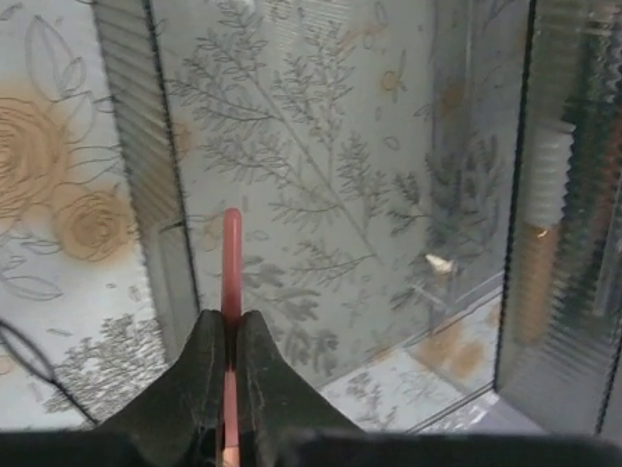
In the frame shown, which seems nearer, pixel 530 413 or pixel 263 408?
pixel 263 408

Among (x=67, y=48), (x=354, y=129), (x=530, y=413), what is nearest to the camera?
(x=67, y=48)

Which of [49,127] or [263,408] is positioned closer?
[263,408]

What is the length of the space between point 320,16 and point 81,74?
95 millimetres

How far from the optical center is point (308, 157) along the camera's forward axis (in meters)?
0.257

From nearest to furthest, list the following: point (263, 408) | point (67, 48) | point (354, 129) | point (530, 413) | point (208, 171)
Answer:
1. point (263, 408)
2. point (67, 48)
3. point (208, 171)
4. point (354, 129)
5. point (530, 413)

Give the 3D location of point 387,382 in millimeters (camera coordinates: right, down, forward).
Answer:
(43, 87, 361)

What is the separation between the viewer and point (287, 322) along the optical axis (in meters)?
0.289

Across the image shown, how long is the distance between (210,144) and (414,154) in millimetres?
112

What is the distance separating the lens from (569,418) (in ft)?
0.909

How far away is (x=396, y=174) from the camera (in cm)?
29.4

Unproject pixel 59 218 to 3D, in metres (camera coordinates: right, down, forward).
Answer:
(-0.087, -0.005, 0.200)

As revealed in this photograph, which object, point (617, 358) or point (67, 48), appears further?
point (617, 358)

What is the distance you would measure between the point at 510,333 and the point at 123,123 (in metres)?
0.195

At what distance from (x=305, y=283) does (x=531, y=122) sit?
11.7 cm

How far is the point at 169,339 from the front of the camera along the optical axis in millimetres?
250

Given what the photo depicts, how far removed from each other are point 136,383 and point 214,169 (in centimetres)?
9.7

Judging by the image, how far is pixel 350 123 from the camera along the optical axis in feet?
0.865

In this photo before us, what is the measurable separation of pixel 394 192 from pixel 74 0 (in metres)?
0.172

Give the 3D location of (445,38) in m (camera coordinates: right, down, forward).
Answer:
(0.058, -0.086, 0.278)

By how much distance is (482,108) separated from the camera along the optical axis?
313 mm

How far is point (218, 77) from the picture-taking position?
216 mm

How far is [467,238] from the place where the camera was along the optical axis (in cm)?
35.0
